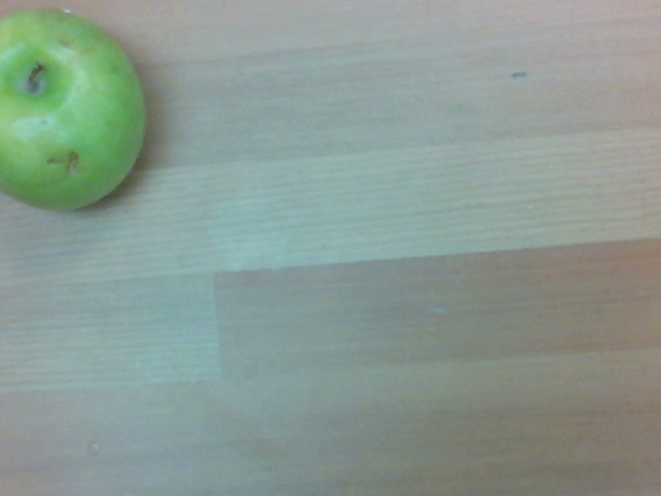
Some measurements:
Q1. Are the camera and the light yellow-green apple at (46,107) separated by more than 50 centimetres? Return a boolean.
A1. False

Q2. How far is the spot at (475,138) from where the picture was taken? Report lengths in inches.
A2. 17.6 inches.

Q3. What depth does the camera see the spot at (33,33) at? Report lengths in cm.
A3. 39.3 centimetres.

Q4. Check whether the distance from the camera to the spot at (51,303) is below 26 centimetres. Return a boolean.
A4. False

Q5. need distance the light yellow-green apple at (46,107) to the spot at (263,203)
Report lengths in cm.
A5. 9.8 centimetres.

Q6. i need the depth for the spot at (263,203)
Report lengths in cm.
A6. 44.7 centimetres.

